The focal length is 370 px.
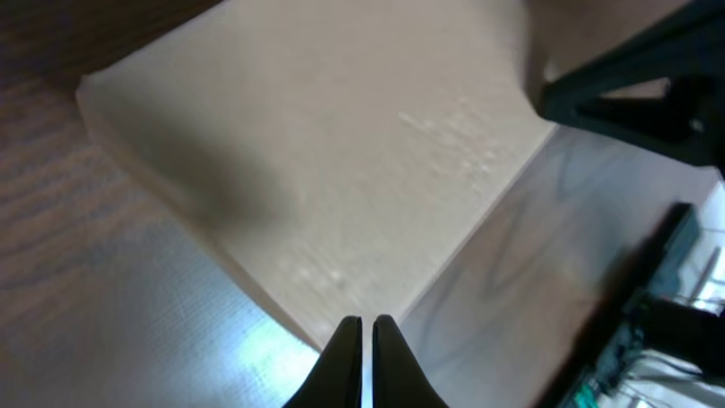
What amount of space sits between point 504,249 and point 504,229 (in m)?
0.020

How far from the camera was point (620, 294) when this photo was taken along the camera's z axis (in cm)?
46.5

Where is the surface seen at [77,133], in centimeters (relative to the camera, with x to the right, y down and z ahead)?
(-15.3, -3.8, 19.3)

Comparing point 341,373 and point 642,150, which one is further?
point 642,150

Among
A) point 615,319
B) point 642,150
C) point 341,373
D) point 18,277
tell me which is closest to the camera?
point 341,373

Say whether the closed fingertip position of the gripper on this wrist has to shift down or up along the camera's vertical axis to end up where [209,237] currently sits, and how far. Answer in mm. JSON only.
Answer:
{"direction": "up", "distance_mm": 22}

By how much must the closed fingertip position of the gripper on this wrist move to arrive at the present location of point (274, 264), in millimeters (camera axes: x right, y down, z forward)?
(-32, -12, 39)

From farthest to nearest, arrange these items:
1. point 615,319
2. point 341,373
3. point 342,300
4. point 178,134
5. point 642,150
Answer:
point 642,150, point 615,319, point 342,300, point 178,134, point 341,373

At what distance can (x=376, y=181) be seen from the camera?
15.7cm

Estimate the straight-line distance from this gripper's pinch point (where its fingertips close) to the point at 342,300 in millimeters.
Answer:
52

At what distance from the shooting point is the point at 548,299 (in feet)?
1.305

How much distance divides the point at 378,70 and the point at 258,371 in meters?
0.208

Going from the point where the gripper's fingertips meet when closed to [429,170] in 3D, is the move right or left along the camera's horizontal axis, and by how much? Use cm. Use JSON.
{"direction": "right", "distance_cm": 3.1}

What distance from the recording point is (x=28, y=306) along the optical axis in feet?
0.615

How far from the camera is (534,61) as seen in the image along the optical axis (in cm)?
20.3

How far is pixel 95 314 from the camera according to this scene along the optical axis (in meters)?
0.202

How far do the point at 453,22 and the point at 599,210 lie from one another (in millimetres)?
361

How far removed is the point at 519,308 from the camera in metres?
0.375

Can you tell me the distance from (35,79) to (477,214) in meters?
0.232

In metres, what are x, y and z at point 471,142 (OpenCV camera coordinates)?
(0.053, -0.031, 0.182)

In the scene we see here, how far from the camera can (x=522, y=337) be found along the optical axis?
0.380 m

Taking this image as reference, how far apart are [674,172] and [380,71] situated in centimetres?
57.1

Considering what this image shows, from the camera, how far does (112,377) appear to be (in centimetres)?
20.7

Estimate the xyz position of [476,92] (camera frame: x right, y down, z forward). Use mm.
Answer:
(56, -56, 184)

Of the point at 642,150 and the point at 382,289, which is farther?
the point at 642,150

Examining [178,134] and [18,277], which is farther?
[18,277]

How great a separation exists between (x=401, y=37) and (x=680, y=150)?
138 millimetres
